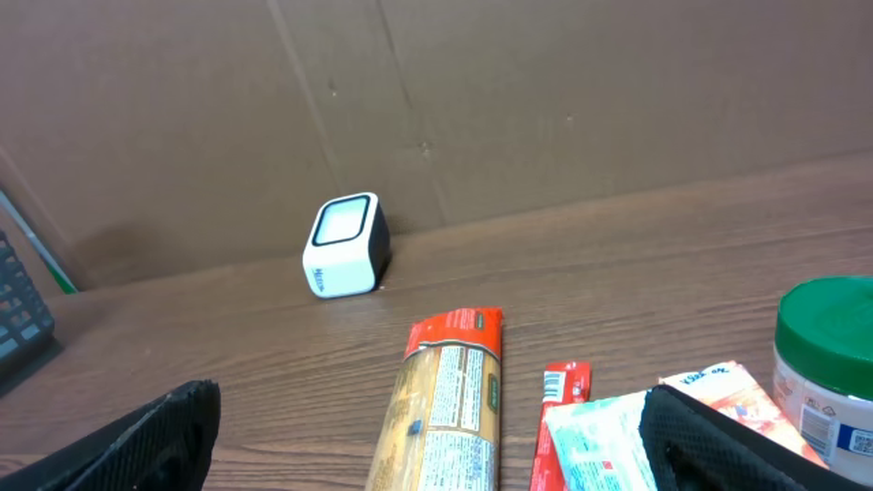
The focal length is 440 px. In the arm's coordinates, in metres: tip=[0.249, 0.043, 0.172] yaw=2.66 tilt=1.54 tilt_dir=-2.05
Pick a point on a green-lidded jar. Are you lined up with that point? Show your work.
Green-lidded jar: pixel (823, 377)
Going straight down, the gripper lands: below the picture
Gap right in the picture ≈ 0.153 m
Gap up in the picture ≈ 0.083 m
Picture right, in the arm's axes = (cos(yaw), sin(yaw)) = (cos(2.66), sin(2.66)) = (-0.886, 0.463)
Picture up, in the arm's axes = (-sin(yaw), cos(yaw)) = (-0.463, -0.886)
Move = gap right * picture right + gap up * picture up = 0.153 * (-0.886, 0.463) + 0.083 * (-0.463, -0.886) = (-0.174, -0.003) m
New position = tip + move = (0.249, 0.043) + (-0.174, -0.003) = (0.075, 0.040) m
Length of the move = sqrt((-0.174)^2 + (-0.003)^2) = 0.174 m
Lined up (within 0.02 m)? 0.174 >= 0.02, so no
